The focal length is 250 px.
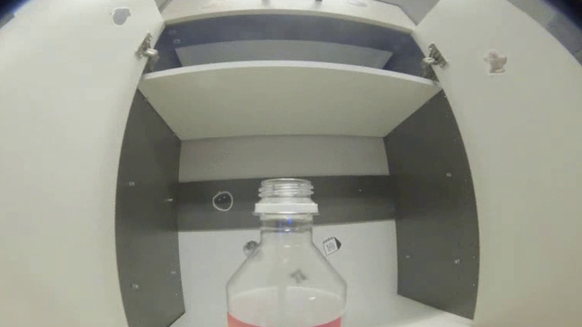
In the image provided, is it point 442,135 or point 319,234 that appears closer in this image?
point 442,135

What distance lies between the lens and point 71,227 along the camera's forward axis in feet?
0.494

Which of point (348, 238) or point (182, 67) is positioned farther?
point (348, 238)

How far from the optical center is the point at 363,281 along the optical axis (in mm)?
503

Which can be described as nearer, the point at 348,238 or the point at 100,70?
the point at 100,70

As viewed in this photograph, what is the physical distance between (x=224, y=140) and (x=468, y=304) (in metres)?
0.639

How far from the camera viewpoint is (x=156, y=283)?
322 mm

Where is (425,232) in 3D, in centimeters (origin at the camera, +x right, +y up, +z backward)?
(27.9, -14.8, -43.7)

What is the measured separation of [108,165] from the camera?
0.230 metres

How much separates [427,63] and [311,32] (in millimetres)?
243

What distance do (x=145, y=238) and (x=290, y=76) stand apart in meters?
0.371

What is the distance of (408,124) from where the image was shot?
519 millimetres

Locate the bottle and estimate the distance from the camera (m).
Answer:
(286,314), 0.082 m

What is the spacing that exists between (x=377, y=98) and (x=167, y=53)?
16.57 inches

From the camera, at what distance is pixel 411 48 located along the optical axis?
1.462ft

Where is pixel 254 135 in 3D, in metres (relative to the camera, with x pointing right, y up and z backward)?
(-0.087, 0.080, -0.597)

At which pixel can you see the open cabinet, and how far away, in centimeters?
[286, 101], 45.6 centimeters

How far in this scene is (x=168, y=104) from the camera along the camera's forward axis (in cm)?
41.3

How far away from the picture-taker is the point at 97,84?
20.0 cm
